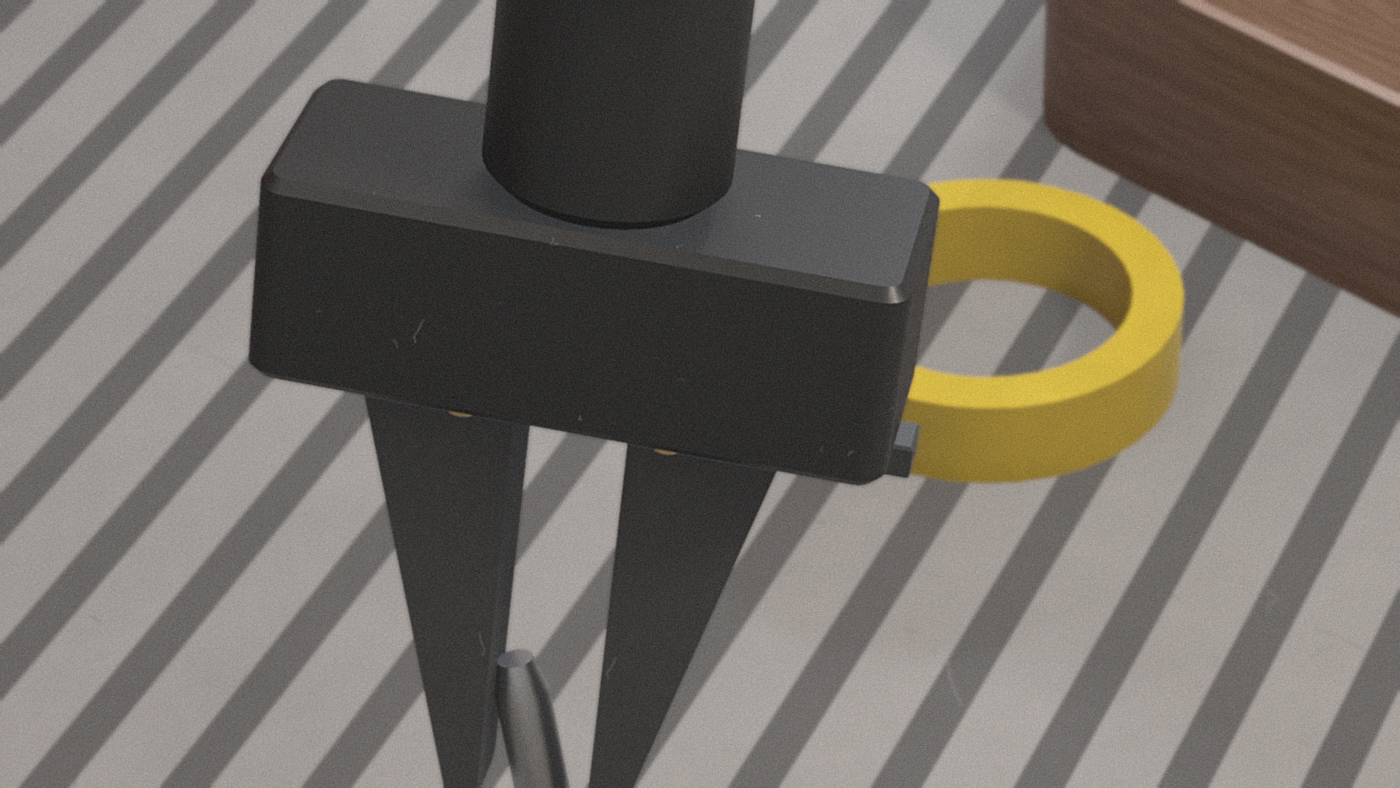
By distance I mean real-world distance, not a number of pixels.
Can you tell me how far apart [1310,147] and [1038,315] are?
0.084m

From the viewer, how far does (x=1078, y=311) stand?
4.001 feet

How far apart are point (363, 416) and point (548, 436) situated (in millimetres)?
49

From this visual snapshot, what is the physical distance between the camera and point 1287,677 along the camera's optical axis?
109.8cm

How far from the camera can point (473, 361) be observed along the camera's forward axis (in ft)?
2.409

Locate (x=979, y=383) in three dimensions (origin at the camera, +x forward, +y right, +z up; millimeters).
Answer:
(1155, 70, 3)

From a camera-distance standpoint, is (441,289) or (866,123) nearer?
(441,289)

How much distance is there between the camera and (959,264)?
4.030 ft

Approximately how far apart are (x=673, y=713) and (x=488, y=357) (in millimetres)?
369

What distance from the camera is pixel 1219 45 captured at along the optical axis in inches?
47.90

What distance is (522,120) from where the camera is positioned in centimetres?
71.8

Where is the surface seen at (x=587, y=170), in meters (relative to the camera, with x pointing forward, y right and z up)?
(0.716, -0.018, 0.035)

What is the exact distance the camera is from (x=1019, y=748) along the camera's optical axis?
1.080m

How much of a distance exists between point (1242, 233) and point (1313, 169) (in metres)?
0.038

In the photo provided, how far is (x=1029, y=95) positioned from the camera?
130.4cm

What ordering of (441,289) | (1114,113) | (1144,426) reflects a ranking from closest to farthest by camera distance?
(441,289), (1144,426), (1114,113)

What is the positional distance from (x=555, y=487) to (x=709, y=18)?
0.465 metres

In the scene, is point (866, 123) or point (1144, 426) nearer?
point (1144, 426)

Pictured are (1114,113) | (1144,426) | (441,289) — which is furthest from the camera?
(1114,113)

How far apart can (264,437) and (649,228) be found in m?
0.471

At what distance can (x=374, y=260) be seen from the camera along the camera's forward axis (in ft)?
2.391

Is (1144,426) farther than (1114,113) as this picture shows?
No

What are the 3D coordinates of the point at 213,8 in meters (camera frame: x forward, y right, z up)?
(1.351, -0.143, 0.114)
